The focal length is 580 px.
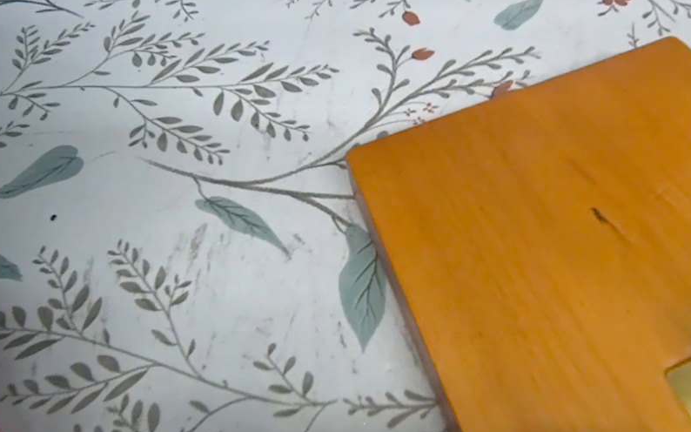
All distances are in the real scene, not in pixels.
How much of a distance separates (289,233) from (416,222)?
0.049m

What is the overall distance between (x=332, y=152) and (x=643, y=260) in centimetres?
10.9

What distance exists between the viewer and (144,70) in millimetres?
255

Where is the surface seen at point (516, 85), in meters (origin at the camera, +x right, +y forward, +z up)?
(0.066, 0.216, 0.046)

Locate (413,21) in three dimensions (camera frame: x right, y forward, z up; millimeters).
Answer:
(30, 248, 77)

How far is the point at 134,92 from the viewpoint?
0.248 metres

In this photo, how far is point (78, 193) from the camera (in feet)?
0.717

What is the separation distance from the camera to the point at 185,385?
16.8 cm

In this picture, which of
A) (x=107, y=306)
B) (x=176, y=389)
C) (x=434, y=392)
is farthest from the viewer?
(x=107, y=306)

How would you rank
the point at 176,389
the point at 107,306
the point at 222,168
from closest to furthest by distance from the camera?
the point at 176,389 < the point at 107,306 < the point at 222,168

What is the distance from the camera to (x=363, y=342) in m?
0.167

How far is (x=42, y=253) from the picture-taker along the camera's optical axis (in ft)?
0.674

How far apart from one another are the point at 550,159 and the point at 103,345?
14.1 cm

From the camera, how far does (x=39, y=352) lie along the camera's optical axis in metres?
0.183

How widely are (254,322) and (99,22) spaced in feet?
0.573

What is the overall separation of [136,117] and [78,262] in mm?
63

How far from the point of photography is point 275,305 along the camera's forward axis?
17.9 centimetres

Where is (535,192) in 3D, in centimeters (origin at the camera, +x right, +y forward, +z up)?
(5.5, 16.3, 0.6)

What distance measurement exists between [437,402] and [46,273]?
5.18 inches

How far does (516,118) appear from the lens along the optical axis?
180 mm

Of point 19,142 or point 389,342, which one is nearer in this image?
point 389,342

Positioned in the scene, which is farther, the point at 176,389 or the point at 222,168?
the point at 222,168

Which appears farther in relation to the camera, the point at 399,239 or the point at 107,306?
the point at 107,306
